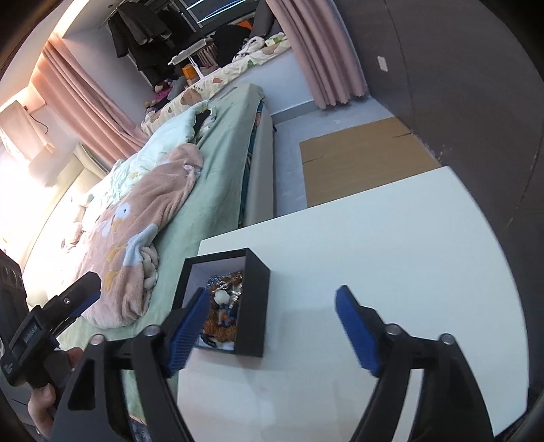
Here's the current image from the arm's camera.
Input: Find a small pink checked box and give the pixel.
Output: no small pink checked box in this image
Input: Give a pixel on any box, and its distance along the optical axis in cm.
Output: x=253, y=299, 22.1 cm
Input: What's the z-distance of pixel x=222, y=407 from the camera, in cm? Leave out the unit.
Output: 18.5
